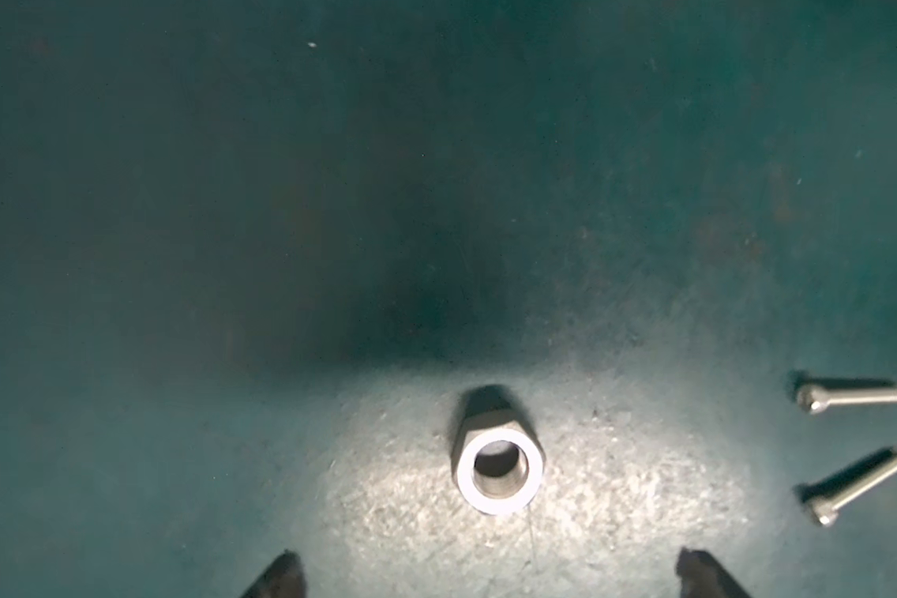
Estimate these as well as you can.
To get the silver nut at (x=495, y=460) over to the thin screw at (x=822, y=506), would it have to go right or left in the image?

Right

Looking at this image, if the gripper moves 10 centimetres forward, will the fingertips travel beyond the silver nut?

Yes

